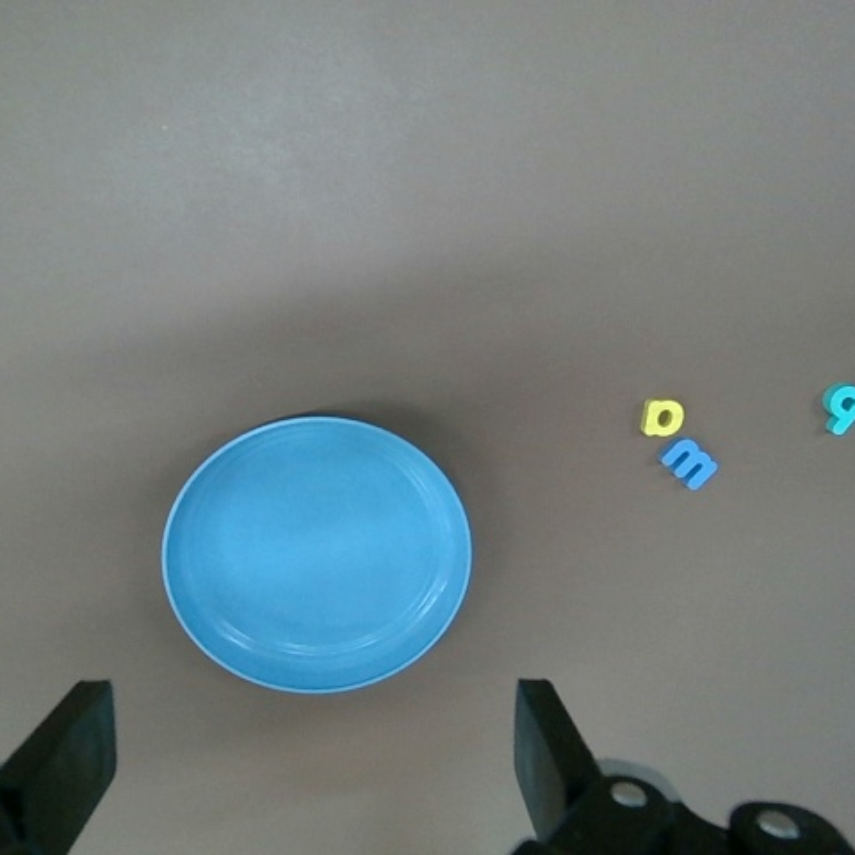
The distance from the fingertips to the blue plate at (x=316, y=551) is 0.30 m.
